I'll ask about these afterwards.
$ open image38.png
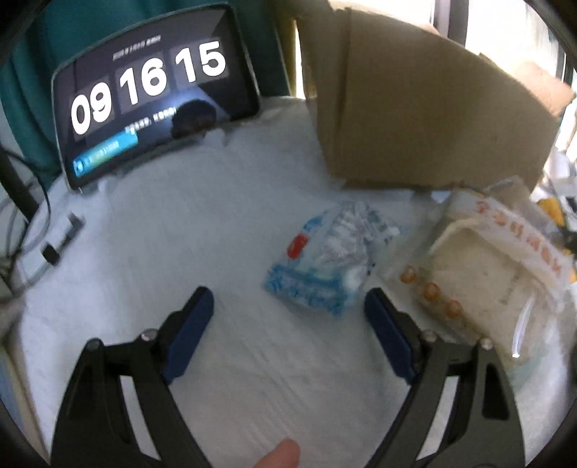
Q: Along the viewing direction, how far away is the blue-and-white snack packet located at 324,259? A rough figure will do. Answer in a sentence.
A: It's 4 inches away.
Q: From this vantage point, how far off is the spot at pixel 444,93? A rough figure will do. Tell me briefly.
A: Estimated at 3 inches.
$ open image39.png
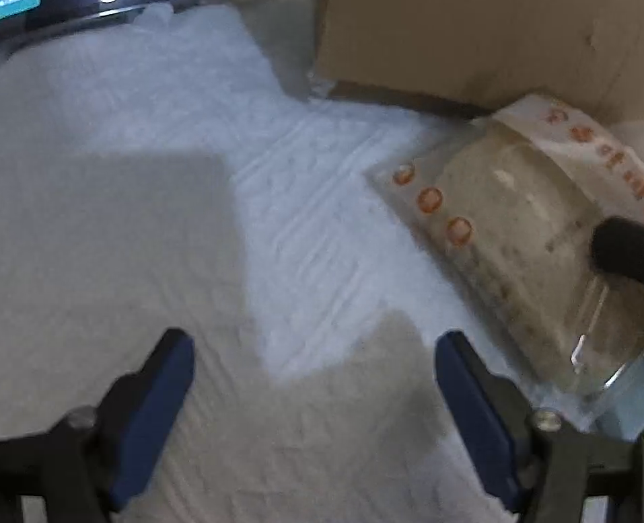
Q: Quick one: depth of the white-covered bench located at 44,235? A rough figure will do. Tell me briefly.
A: Roughly 5 inches from the viewpoint.
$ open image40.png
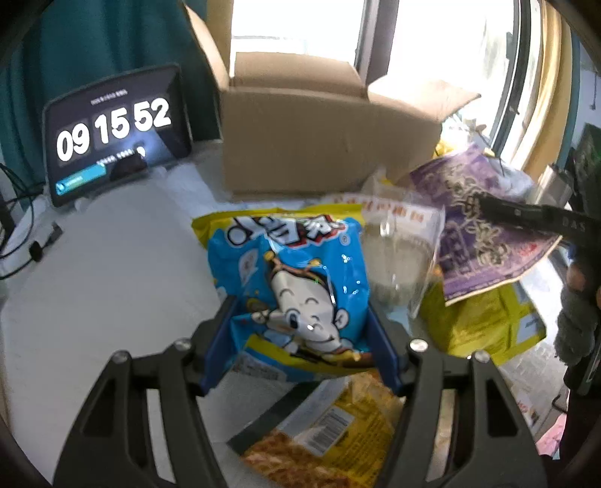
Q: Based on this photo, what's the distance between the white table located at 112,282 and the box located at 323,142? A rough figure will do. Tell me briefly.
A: Roughly 10 inches in a straight line.
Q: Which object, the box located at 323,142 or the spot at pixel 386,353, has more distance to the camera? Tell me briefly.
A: Looks like the box located at 323,142.
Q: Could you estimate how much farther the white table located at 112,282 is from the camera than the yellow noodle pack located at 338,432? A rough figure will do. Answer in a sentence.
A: The white table located at 112,282 is farther by 2 inches.
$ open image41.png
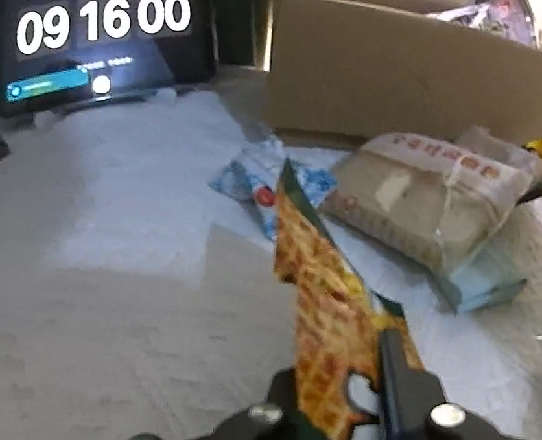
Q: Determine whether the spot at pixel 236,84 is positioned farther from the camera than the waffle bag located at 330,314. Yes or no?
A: Yes.
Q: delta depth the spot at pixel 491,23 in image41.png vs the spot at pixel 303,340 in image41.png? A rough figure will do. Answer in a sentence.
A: That's about 11 inches.
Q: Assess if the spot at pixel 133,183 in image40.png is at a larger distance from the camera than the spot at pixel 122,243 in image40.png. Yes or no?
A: Yes.
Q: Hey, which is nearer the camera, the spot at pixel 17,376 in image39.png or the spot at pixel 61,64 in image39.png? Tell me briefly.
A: The spot at pixel 17,376 in image39.png, I think.
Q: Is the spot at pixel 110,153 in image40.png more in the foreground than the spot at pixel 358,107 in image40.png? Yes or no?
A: No.
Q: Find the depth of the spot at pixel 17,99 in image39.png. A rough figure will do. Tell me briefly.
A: 7 inches from the camera.
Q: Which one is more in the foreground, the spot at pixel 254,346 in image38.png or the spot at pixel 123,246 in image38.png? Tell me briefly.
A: Closer: the spot at pixel 254,346 in image38.png
